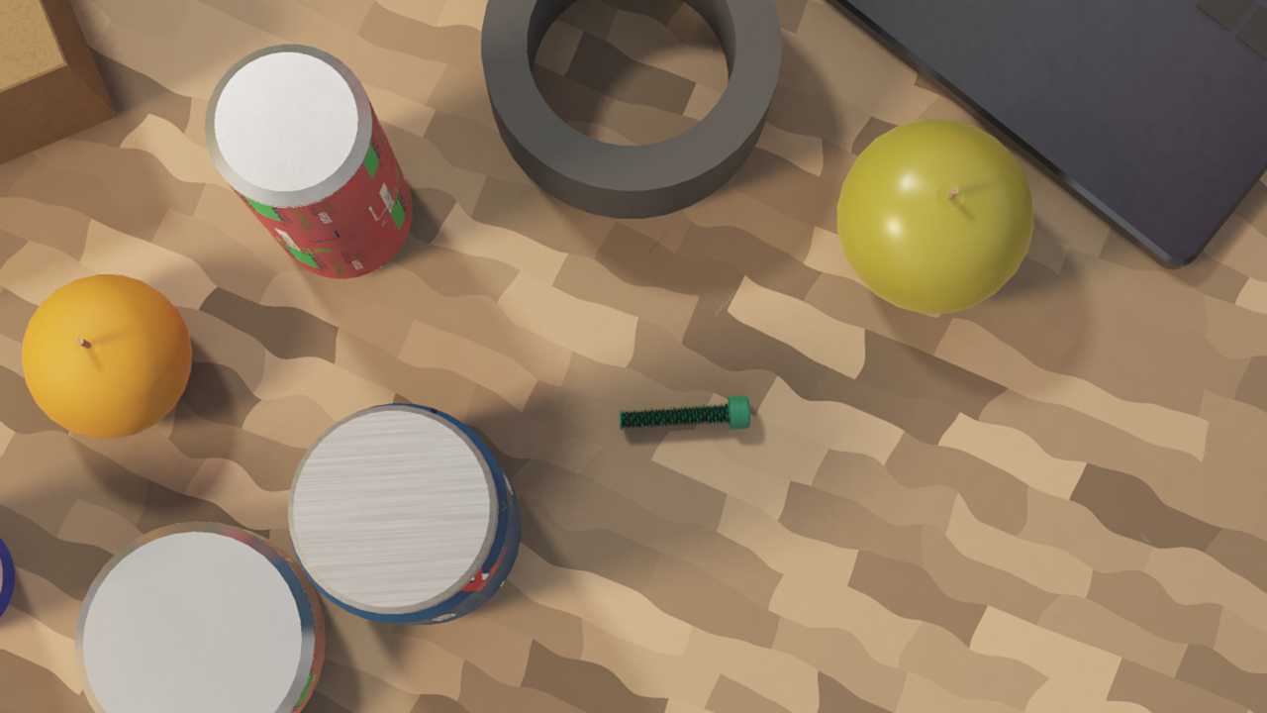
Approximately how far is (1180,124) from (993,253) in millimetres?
110

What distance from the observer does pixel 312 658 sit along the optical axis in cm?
69.5

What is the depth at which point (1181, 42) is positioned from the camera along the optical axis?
29.54 inches

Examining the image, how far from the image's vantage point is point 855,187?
704mm

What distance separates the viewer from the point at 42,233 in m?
0.748

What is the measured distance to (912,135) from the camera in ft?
2.296

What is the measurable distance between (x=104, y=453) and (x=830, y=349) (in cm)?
27.6

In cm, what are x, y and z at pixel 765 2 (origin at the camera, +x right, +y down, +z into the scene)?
(4.8, -12.9, 71.3)

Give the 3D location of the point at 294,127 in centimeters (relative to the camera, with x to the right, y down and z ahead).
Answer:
(-10.7, -7.2, 61.7)

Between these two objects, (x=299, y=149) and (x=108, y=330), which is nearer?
(x=299, y=149)

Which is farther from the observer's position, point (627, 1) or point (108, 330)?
point (627, 1)

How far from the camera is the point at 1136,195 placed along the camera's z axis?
74.2 cm

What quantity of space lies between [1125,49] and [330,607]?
0.368 m

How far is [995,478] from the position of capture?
738 millimetres

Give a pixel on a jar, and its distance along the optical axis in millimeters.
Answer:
(404, 516), 618 millimeters

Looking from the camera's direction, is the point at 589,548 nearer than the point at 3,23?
No

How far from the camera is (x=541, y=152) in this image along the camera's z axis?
70.5 cm

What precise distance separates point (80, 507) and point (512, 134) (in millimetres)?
214
